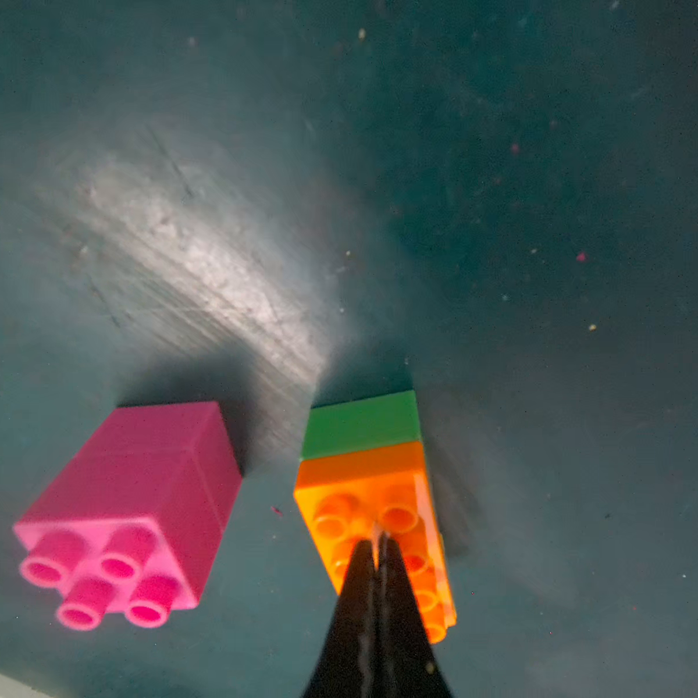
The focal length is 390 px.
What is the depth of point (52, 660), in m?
0.187
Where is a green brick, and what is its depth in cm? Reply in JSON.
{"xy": [374, 423], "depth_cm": 10.5}
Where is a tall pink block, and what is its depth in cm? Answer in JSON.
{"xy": [122, 529], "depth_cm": 8.5}
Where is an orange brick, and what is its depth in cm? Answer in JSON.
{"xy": [363, 492], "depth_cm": 9.2}
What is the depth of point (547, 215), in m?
0.097
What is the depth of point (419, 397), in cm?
12.0
